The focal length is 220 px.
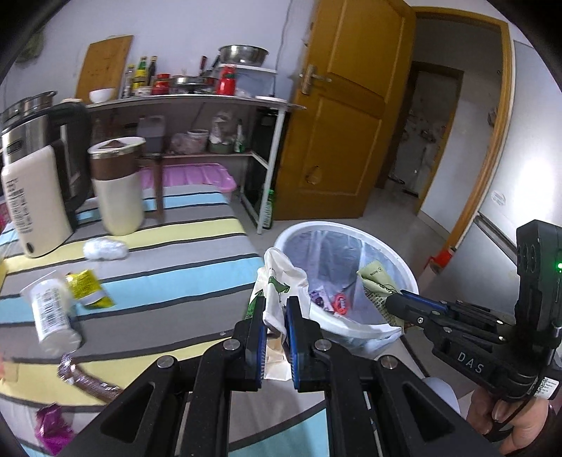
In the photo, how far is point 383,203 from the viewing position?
7.436 ft

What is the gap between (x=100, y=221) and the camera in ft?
0.928

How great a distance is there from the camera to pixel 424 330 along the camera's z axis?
0.125 m

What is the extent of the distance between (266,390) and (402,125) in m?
3.298

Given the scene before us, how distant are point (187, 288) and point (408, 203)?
310.6 centimetres

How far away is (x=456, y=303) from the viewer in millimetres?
145

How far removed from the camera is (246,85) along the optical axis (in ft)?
2.924

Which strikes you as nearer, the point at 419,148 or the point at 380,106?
the point at 380,106

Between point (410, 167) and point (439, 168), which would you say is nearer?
point (439, 168)

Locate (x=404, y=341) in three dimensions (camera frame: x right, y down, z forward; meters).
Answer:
(0.574, 0.439, 0.796)

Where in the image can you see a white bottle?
[49, 309]

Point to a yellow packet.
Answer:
[86,288]

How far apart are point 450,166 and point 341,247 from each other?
2343 mm

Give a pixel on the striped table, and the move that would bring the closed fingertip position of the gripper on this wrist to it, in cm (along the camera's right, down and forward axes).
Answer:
(183, 246), offset (-13.3, -3.4, 15.2)

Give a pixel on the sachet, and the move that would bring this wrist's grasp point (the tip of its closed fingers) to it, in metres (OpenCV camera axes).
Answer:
[374, 281], offset (0.085, -0.003, 0.045)

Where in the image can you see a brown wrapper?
(88, 380)

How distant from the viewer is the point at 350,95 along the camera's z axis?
3.268 feet

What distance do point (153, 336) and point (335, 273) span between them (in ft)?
1.246

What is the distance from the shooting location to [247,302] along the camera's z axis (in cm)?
23.4

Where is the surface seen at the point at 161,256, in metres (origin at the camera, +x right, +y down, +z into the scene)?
(-0.156, 0.014, 0.259)

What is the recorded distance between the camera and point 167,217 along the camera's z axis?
329 mm

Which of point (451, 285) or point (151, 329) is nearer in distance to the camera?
point (151, 329)

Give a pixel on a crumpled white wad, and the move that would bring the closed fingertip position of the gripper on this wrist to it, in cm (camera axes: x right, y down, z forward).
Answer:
[105,250], offset (-22.6, -2.9, 8.7)
